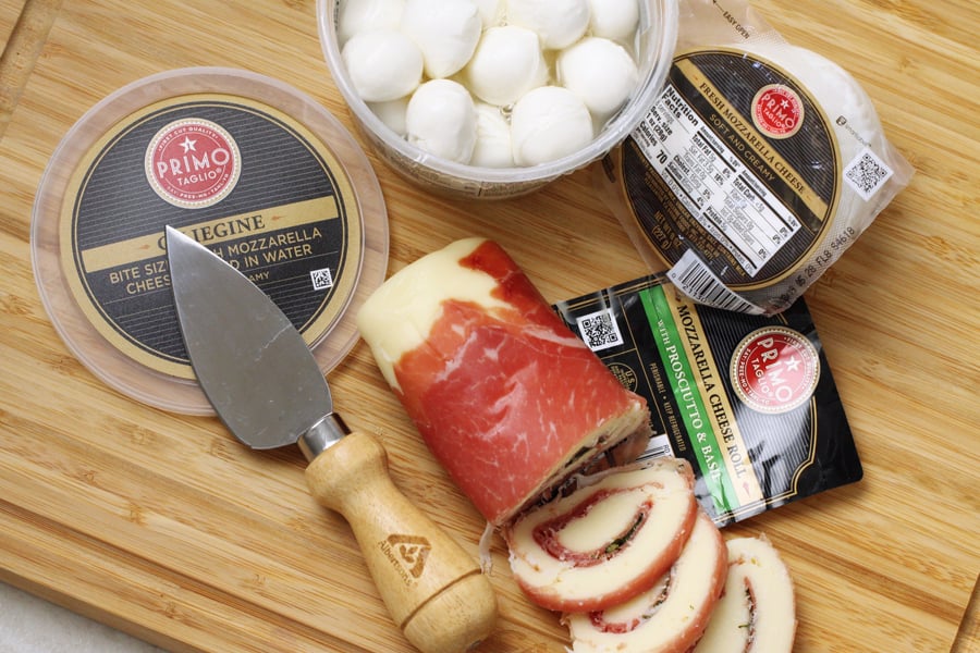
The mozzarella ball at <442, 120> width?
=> A gripper closing on the mozzarella ball at <442, 120> needs an opening of about 0.027 metres.
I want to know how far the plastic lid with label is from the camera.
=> The plastic lid with label appears at a camera distance of 0.438 metres.
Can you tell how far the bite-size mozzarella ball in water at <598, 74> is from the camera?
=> The depth of the bite-size mozzarella ball in water at <598, 74> is 0.405 metres.
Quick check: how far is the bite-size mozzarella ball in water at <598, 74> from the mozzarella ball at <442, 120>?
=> A straight line from the bite-size mozzarella ball in water at <598, 74> to the mozzarella ball at <442, 120> would be 0.052 metres long.
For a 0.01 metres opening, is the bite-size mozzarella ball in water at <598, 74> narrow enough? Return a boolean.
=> False
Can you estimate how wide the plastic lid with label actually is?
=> The plastic lid with label has a width of 0.118 metres.
